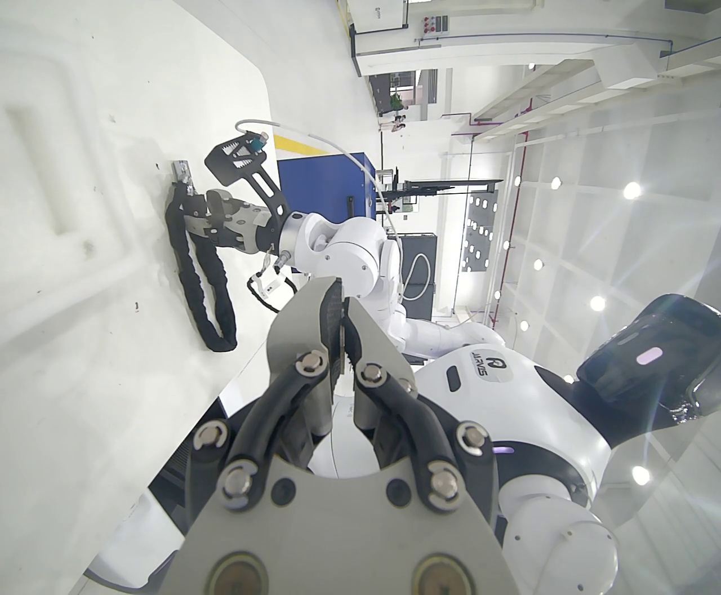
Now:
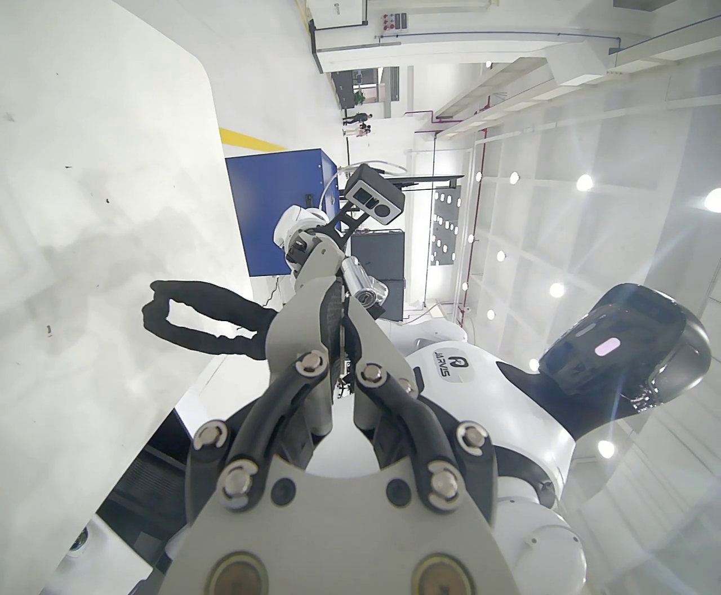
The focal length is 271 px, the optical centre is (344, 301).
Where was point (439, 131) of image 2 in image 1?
[477, 133]
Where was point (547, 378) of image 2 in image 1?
[586, 385]
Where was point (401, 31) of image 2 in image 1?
[441, 33]
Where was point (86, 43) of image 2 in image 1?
[171, 54]
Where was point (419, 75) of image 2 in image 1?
[459, 77]
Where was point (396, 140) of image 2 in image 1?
[432, 143]
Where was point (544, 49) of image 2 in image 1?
[591, 51]
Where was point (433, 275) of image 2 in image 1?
[464, 282]
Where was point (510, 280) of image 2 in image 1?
[547, 290]
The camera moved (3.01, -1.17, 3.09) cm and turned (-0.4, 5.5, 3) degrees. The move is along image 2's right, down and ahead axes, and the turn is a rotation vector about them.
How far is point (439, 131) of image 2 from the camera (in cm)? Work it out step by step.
Match in image 1: (477, 133)
Lens distortion: small
Corrected for the turn = (477, 133) rotated by (0.4, -5.5, -3) degrees = (438, 131)
Shift in x = 438 - 439 = -1 px, too small to triangulate
Estimated depth ≈ 694.2 cm
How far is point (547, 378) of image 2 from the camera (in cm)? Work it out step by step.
Match in image 1: (586, 385)
Lens distortion: too large to triangulate
Estimated depth ≈ 45.8 cm
